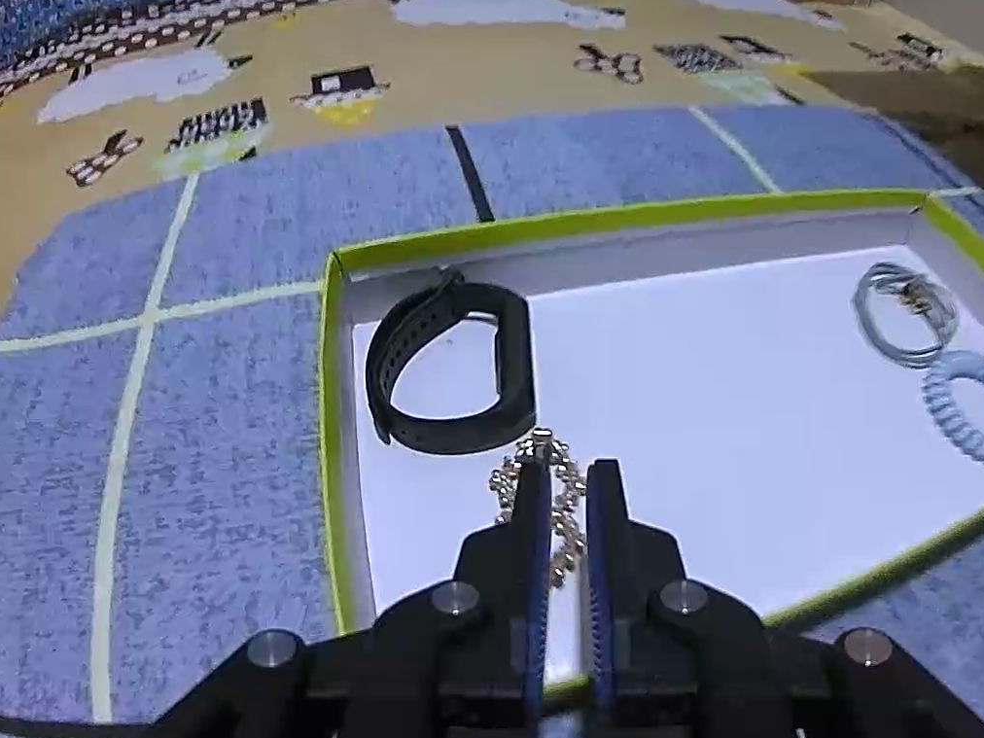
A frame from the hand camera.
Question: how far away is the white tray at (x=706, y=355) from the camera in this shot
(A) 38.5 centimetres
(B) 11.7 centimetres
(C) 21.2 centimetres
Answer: (C) 21.2 centimetres

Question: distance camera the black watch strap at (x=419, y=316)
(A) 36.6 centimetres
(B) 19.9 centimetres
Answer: (B) 19.9 centimetres

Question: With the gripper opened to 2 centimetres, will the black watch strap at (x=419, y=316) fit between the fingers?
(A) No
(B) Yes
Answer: (A) No

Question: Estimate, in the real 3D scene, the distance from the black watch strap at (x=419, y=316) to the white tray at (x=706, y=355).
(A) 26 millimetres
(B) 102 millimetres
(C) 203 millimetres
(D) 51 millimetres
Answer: (B) 102 millimetres

